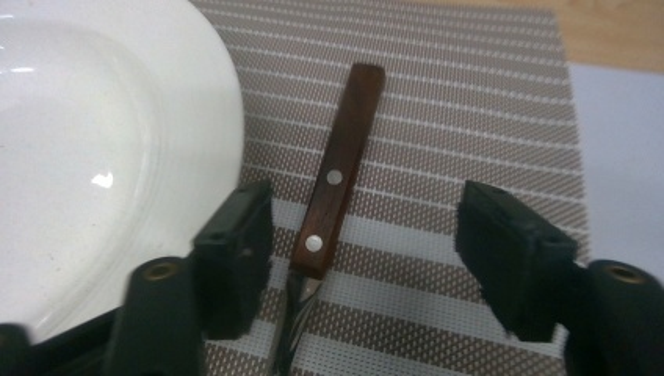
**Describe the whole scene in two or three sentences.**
A utensil with a dark wooden handle and shiny metal lower part lies on a brown and white striped placemat, beside a white plate on the left. Two black gripper fingers reach in from the bottom on either side of the utensil. Part of a light wooden surface and a plain pale area are visible at the upper right and right.

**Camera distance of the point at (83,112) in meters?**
0.15

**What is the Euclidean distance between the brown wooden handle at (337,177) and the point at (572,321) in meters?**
0.09

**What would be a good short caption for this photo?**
Gripper over a wooden-handled utensil beside a plate

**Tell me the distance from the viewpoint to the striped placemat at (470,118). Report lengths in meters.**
0.15

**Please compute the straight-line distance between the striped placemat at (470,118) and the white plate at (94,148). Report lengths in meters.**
0.16

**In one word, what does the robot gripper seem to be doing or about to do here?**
Grasping

